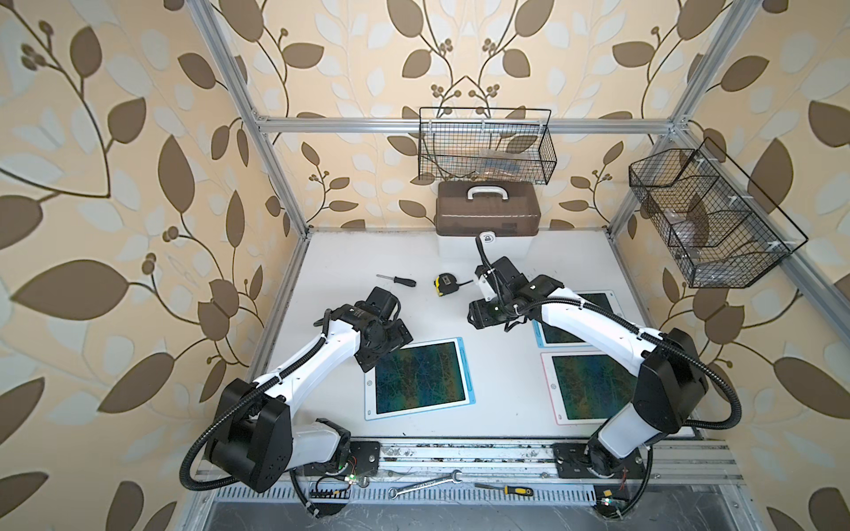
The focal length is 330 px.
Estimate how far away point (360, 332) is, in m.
0.581
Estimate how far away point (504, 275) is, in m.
0.662
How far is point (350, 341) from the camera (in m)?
0.563
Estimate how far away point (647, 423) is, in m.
0.491
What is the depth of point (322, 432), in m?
0.619
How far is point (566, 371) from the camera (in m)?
0.893
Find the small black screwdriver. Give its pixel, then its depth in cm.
(397, 280), 107.3 cm
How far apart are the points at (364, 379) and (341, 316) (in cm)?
35.2
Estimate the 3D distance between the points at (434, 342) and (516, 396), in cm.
26.4
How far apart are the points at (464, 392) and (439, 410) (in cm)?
7.7
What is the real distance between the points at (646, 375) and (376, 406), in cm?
63.0
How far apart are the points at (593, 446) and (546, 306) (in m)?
0.350
